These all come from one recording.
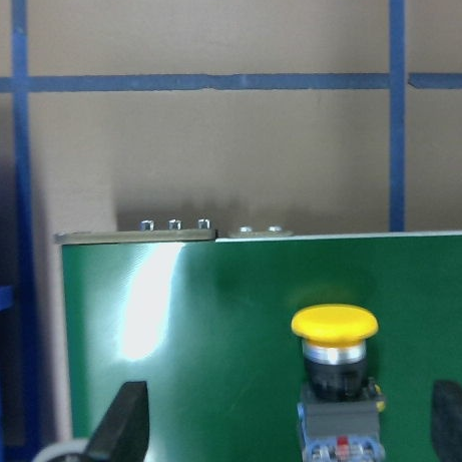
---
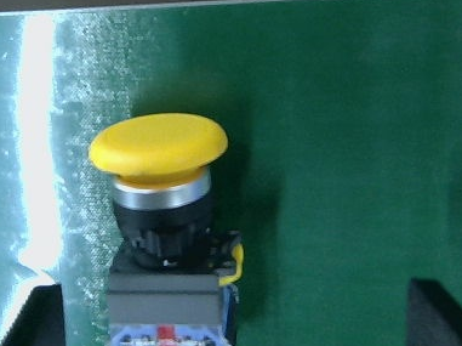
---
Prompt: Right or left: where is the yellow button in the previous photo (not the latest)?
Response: right

